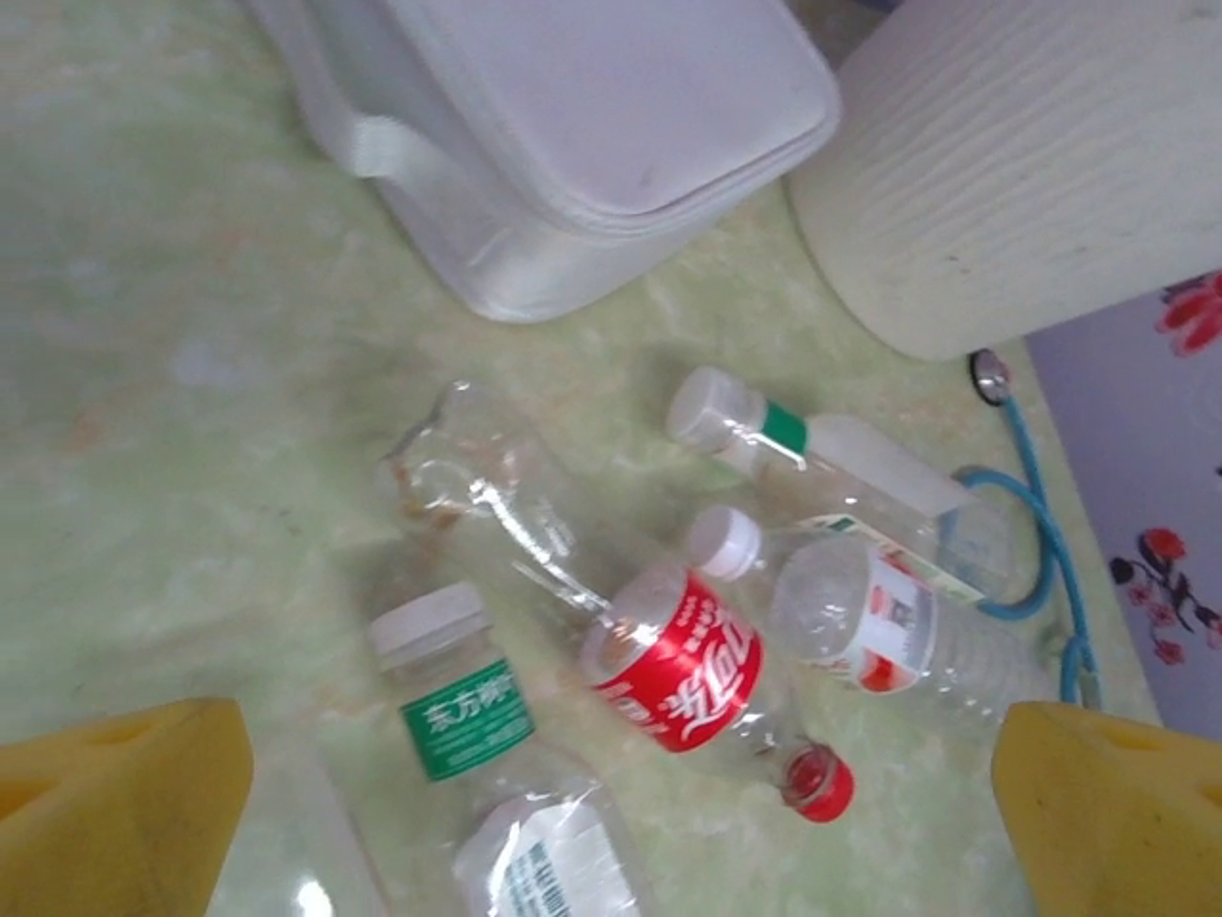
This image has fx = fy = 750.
check: width of the green-and-white label at (478, 717) < 5.6 centimetres? Return a boolean.
true
Before I go further, how long is the green-and-white label at (478, 717), in centimetres? Roughly is fine. Write numbers in words.
four centimetres
Quick one: depth of the green-and-white label at (478, 717), in centimetres? Roughly is fine. Write numbers in words.
twenty-five centimetres
